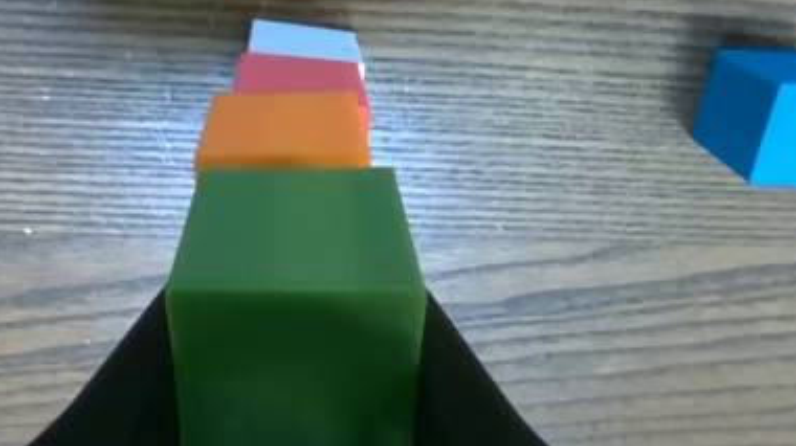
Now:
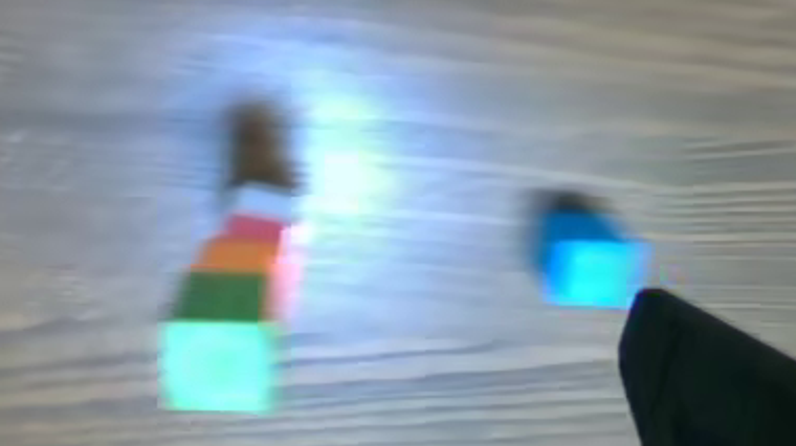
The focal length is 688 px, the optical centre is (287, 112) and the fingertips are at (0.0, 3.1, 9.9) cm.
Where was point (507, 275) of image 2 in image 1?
[653, 147]
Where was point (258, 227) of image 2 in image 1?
[298, 65]
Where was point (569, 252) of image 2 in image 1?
[783, 100]
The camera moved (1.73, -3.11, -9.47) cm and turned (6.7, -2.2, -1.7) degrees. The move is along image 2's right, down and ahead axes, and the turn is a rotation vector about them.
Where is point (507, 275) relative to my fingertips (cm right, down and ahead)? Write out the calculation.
Same point in image 1: (653, 147)
Lens distortion: small
Without the rotation = (653, 147) rotated by (-6.7, 2.2, 1.7) degrees = (691, 242)
Disparity in x = 691 - 507 = 184 px
Pixels from centre = 691 - 287 = 404 px
Depth = (focal length · move right - pixels from centre · move ahead) / disparity = (688 · 1.73 - 404 · (-9.47)) / 184 = (1190.24 - (-3825.88)) / 184 = 5016.12 / 184 = 27.3 cm
Right of the camera = (x - centre x) · depth / focal length = (507 - 287) · 27.3 / 688 = 8.7 cm
Down from the camera = (y - centre y) · depth / focal length = (275 - 112) · 27.3 / 688 = 6.5 cm
Offset = (right, down, depth) - fingertips = (8.7, 6.5, 27.3) - (0.0, 3.1, 9.9) = (8.7, 3.4, 17.4) cm
Between the fingers? no
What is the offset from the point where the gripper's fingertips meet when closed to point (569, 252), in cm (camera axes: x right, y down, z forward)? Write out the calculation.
Same point in image 1: (783, 100)
Lens distortion: small
Without the rotation = (783, 100) rotated by (-6.7, 2.2, 1.7) degrees = (827, 197)
Disparity in x = 827 - 569 = 258 px
Pixels from centre = 827 - 287 = 540 px
Depth = (focal length · move right - pixels from centre · move ahead) / disparity = (688 · 1.73 - 540 · (-9.47)) / 258 = (1190.24 - (-5113.8)) / 258 = 6304.04 / 258 = 24.4 cm
Right of the camera = (x - centre x) · depth / focal length = (569 - 287) · 24.4 / 688 = 10.0 cm
Down from the camera = (y - centre y) · depth / focal length = (252 - 112) · 24.4 / 688 = 5.0 cm
Offset = (right, down, depth) - fingertips = (10.0, 5.0, 24.4) - (0.0, 3.1, 9.9) = (10.0, 1.9, 14.5) cm
Between the fingers? no
